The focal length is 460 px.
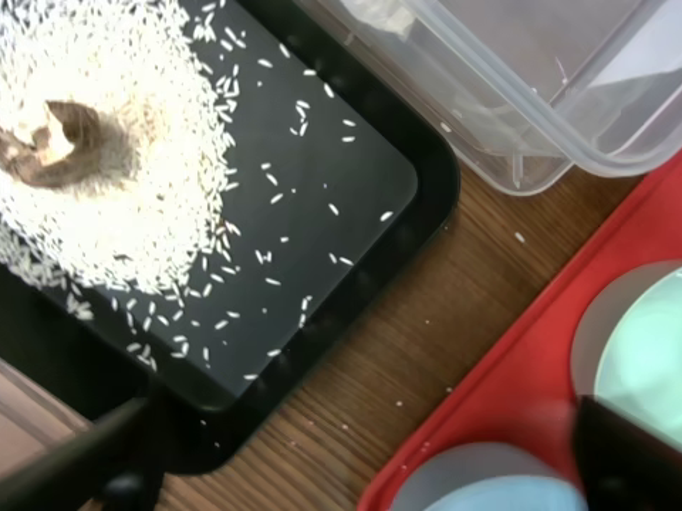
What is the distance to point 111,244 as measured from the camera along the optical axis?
0.757 feet

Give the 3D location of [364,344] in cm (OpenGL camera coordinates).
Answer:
(1.3, -4.7, -24.2)

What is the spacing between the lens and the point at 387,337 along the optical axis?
0.241m

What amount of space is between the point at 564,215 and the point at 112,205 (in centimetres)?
22.5

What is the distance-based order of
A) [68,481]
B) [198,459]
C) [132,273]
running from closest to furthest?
[68,481] → [198,459] → [132,273]

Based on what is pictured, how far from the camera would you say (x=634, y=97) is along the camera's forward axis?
0.147 m

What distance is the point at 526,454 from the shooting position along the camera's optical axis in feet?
0.781

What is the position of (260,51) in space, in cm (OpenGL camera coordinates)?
(-3.7, 9.5, -21.6)

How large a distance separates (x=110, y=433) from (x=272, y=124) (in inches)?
6.74

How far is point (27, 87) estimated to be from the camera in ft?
0.722

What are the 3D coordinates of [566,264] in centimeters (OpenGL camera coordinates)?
(11.9, -0.5, -23.5)

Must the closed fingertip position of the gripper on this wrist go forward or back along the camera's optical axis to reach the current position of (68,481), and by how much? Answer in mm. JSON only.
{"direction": "back", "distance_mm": 28}

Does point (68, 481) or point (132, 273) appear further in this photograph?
point (132, 273)

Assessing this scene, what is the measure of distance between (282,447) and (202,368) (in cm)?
6.1

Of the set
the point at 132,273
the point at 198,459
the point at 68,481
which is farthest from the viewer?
the point at 132,273

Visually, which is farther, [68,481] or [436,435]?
[436,435]

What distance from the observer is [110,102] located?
22.1 centimetres

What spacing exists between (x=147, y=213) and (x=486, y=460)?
0.206 meters

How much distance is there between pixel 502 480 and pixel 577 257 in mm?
117

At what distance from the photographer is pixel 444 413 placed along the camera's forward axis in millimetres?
246

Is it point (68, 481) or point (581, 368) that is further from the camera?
point (581, 368)

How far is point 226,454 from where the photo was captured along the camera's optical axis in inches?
8.11

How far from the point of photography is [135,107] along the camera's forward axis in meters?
0.221

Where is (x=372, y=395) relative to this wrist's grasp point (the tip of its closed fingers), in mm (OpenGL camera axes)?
(12, -41, -151)

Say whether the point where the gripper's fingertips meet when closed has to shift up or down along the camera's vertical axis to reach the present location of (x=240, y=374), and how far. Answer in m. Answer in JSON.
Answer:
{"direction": "down", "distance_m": 0.027}

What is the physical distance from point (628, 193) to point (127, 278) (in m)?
0.258

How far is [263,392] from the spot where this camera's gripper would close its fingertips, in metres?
0.144
